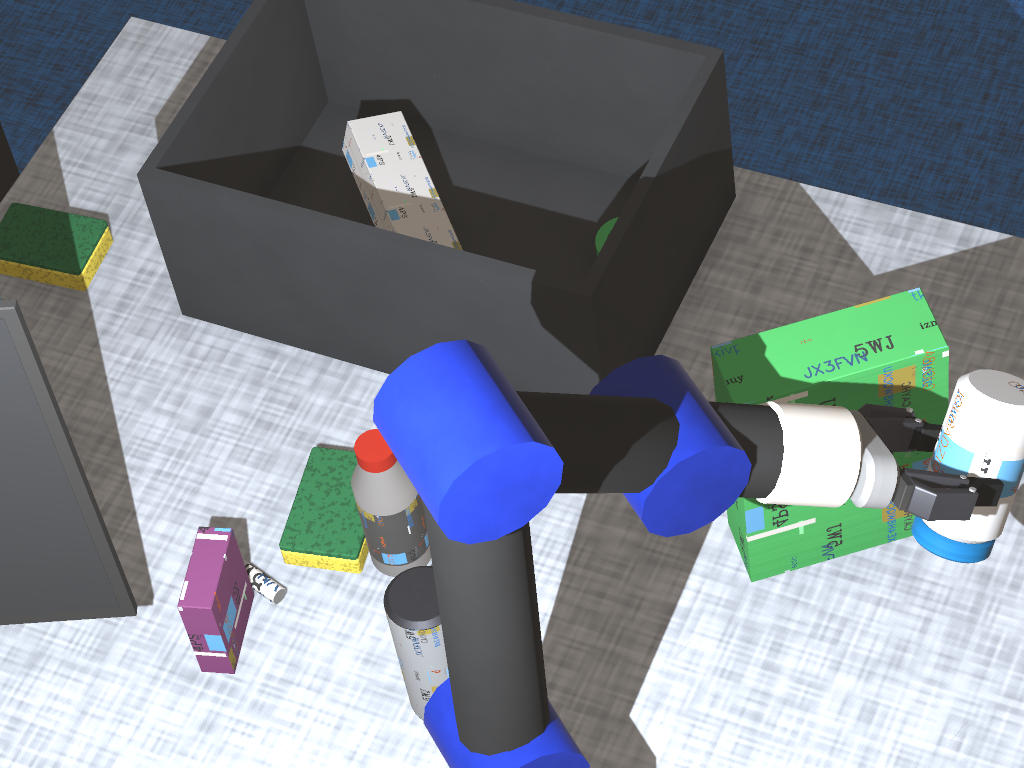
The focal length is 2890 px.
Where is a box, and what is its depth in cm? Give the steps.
Location: (216, 600)
Edges: (199, 665), (233, 532)
Span in the image = √((233 - 199)² + (665 - 532)²) = 137 px
Real span ≈ 10.4 cm
Depth = focal length · real span / span in the image = 2890 · 10.4 / 137 = 219.4 cm
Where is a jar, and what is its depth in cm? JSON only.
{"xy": [979, 452], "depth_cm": 188.6}
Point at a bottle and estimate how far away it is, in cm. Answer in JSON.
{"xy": [388, 507], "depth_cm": 209.1}
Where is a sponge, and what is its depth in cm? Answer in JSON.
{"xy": [325, 516], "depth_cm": 217.3}
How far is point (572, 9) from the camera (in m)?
3.709
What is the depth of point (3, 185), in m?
3.541
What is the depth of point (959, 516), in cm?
186.5
